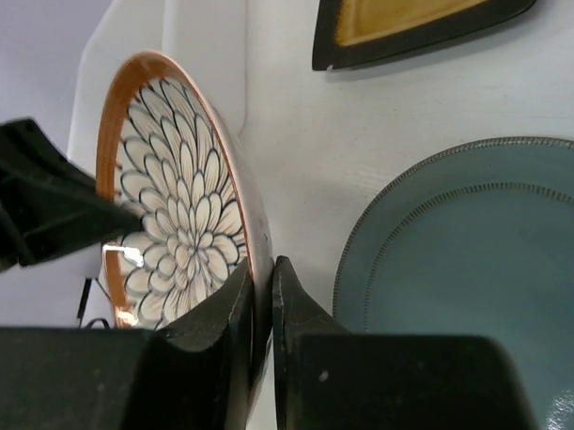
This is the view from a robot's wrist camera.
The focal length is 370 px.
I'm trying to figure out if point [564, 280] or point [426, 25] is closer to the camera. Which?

Point [564, 280] sits closer.

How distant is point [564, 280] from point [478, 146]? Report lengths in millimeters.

Close to 90 mm.

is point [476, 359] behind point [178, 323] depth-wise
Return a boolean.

false

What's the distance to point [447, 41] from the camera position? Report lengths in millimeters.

284 mm.

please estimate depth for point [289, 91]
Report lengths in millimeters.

About 417 mm.

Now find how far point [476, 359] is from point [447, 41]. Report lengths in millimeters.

roughly 309 mm

